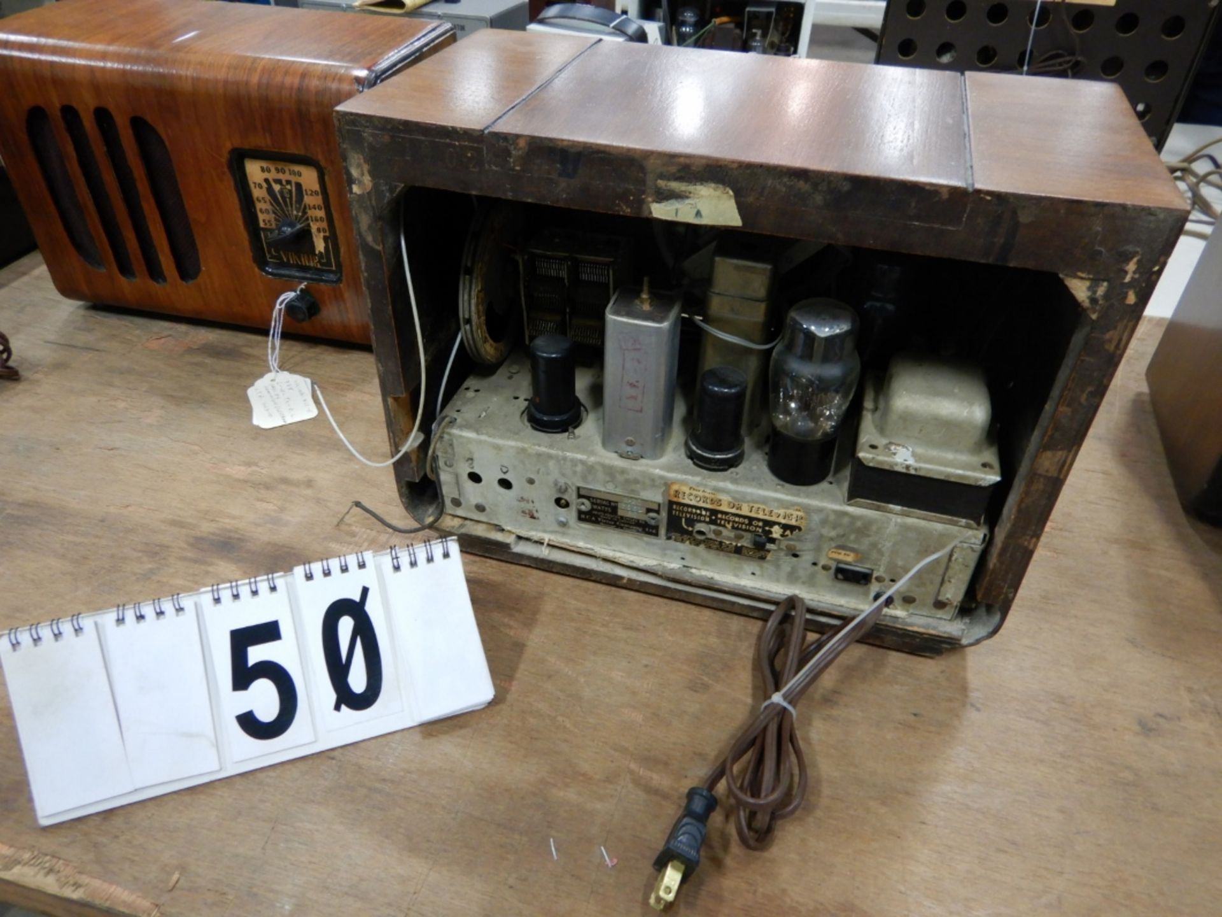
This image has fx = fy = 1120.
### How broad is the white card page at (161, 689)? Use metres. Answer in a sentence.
The breadth of the white card page at (161, 689) is about 0.047 m.

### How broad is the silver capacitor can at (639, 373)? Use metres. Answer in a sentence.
The breadth of the silver capacitor can at (639, 373) is about 0.040 m.

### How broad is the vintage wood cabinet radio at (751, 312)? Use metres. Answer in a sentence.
The breadth of the vintage wood cabinet radio at (751, 312) is about 0.415 m.

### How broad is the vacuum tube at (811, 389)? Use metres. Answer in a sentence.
The breadth of the vacuum tube at (811, 389) is about 0.044 m.

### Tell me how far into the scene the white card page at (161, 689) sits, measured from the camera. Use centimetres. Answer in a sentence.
The white card page at (161, 689) is at a depth of 57.8 cm.

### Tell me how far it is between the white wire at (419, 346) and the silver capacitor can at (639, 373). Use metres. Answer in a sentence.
The distance of the white wire at (419, 346) from the silver capacitor can at (639, 373) is about 0.127 m.

